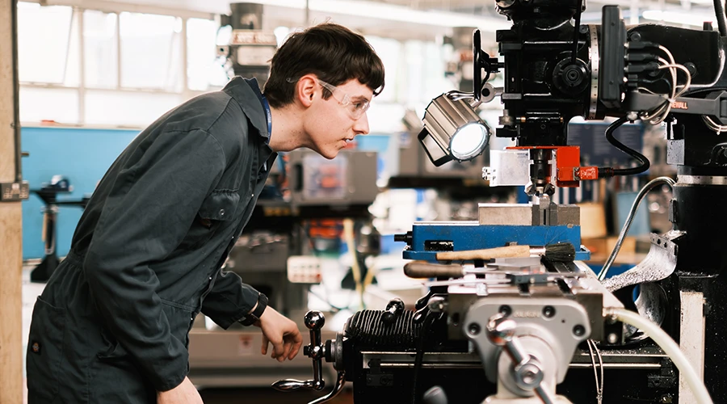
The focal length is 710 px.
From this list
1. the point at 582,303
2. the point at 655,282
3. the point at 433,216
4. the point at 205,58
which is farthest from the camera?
the point at 205,58

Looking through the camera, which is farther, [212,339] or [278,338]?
[212,339]

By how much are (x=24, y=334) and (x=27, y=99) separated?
339 centimetres

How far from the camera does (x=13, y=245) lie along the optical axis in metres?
3.00

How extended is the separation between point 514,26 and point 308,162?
240 centimetres

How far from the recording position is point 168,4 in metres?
7.80

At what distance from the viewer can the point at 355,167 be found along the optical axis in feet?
12.9

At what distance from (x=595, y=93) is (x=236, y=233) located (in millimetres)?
793

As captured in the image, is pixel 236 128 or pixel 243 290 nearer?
pixel 236 128

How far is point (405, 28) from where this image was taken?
9.55m

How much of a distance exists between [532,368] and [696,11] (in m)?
9.13

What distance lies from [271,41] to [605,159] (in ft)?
9.06

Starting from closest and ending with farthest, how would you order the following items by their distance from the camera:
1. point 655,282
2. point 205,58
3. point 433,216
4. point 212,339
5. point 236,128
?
point 236,128, point 655,282, point 212,339, point 433,216, point 205,58

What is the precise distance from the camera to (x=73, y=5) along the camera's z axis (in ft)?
23.7

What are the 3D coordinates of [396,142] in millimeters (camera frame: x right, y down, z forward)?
(228, -414, 4980)

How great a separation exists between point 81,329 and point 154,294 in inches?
8.2

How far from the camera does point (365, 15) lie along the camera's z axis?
283 inches

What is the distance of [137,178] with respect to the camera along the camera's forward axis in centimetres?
123

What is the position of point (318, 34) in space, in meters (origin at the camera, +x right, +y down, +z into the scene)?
(-0.09, -0.35, 1.50)

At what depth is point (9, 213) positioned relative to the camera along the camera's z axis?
2988mm

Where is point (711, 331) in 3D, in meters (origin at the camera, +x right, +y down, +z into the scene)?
(0.72, 0.27, 1.47)

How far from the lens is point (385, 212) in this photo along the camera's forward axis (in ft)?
22.0

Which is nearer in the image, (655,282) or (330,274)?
(655,282)
